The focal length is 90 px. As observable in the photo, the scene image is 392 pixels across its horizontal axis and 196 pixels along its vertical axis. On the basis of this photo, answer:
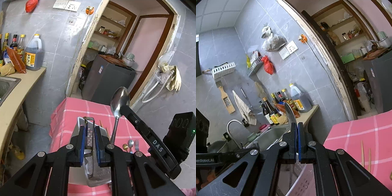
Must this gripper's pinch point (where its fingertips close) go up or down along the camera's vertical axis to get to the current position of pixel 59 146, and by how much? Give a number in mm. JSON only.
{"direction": "down", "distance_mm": 109}

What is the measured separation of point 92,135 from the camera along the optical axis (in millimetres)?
133

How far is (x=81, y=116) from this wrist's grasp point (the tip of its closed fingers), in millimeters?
254

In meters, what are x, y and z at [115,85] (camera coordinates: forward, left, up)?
(1.271, -0.244, 0.179)

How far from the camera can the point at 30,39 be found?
1.405ft

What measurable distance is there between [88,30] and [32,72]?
1.527ft

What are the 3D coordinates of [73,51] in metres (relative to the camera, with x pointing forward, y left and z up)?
(0.582, 0.160, 0.331)

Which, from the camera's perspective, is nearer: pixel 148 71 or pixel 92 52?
pixel 148 71

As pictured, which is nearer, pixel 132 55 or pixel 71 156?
pixel 71 156

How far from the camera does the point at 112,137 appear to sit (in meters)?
0.149

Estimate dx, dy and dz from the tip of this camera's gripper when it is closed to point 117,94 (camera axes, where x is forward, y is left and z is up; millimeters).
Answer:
(47, -49, 51)

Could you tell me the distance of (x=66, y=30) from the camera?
1.550 feet

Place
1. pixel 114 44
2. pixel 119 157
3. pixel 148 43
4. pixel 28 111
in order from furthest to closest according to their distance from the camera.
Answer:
pixel 114 44 > pixel 148 43 > pixel 28 111 > pixel 119 157

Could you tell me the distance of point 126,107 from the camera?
0.170 metres

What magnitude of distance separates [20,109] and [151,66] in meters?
1.332

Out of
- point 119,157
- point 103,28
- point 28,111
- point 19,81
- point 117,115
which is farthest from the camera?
point 103,28

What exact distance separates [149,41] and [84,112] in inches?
55.98

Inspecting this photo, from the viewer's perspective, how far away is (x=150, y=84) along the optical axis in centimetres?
86.1

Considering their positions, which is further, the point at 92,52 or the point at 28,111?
the point at 92,52

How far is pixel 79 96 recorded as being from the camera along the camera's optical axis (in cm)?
174.9

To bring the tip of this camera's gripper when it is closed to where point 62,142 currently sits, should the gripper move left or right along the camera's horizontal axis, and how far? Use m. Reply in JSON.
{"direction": "left", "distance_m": 0.102}

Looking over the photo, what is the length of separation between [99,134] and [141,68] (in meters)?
1.352

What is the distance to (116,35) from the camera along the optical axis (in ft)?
5.407

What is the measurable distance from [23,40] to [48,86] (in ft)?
1.485

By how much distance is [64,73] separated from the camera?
2.175 ft

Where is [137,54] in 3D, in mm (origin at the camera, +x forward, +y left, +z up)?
(1318, -657, 719)

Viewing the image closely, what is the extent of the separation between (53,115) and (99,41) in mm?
1801
